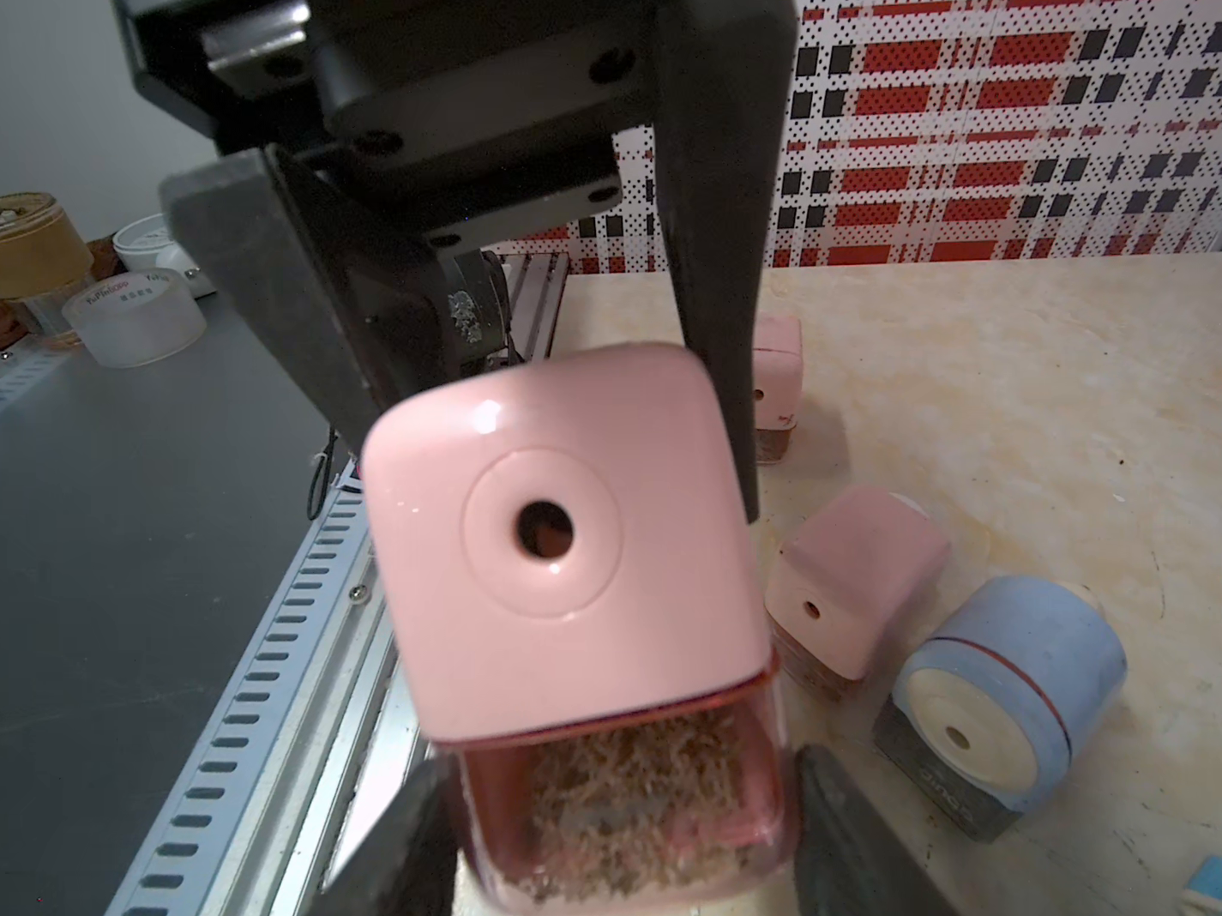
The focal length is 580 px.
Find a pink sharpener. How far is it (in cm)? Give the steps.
Pixel: (552, 481)
Opposite edges: (524, 366), (640, 910)
Size in pixels = √((640 - 524)² + (910 - 366)²) = 556 px
Actual size ≈ 7.4 cm
Depth = focal length × actual size / size in pixels = 580 × 7.4 / 556 = 7.7 cm
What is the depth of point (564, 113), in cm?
10.5
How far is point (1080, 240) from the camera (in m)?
0.641
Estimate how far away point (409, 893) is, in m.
0.074
